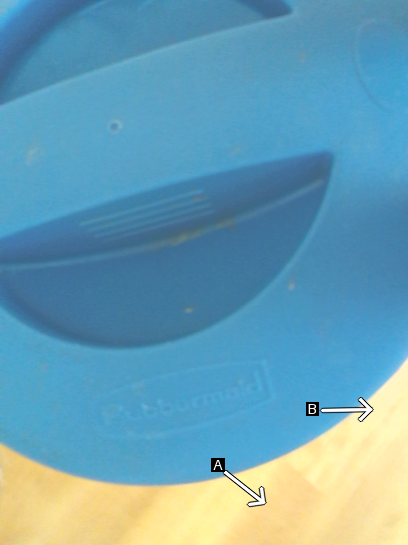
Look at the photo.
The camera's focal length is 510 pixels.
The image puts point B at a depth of 45 cm.
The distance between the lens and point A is 41 cm.
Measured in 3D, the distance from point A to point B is 12 cm.
